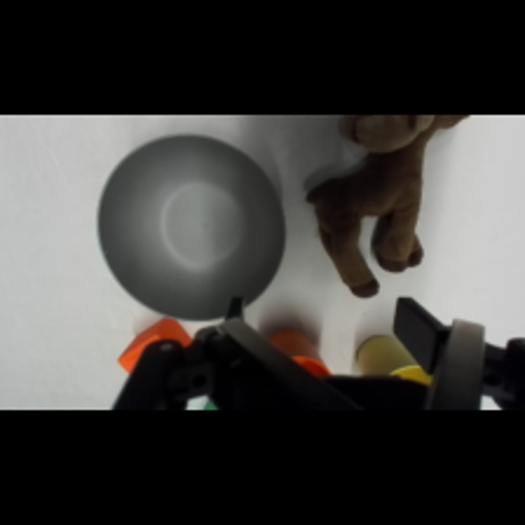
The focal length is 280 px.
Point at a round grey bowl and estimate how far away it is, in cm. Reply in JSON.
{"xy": [188, 226], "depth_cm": 31.9}
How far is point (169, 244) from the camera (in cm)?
32.3
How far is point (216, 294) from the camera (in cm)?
31.0
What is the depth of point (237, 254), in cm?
32.5
